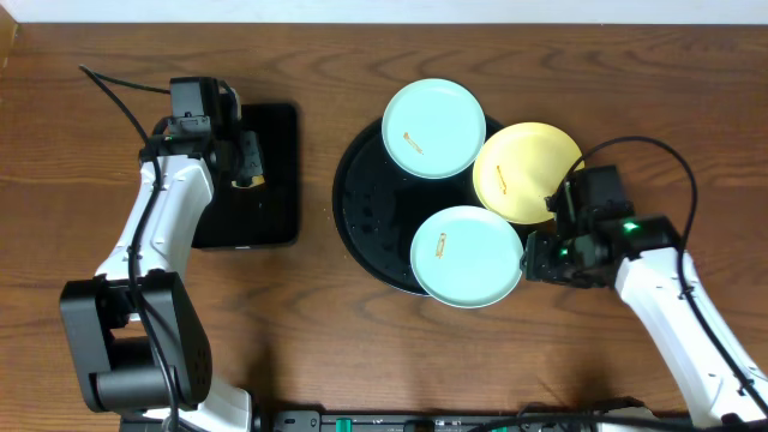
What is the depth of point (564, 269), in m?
0.707
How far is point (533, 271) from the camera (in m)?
0.725
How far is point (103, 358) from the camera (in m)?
0.446
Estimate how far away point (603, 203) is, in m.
0.627
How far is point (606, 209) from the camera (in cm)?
62.6
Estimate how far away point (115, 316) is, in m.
0.481
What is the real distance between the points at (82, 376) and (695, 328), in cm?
51.9
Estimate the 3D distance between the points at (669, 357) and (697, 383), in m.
0.047
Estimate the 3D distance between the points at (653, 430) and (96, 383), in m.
0.551
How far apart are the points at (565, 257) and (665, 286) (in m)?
0.188
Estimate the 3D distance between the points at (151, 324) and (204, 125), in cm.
29.5
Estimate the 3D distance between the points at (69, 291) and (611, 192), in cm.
55.5
